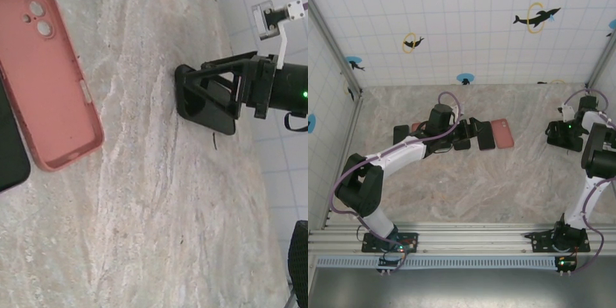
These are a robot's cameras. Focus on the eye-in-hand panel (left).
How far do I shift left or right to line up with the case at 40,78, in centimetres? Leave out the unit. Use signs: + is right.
-8

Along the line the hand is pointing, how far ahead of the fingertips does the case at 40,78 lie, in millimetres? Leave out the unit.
203

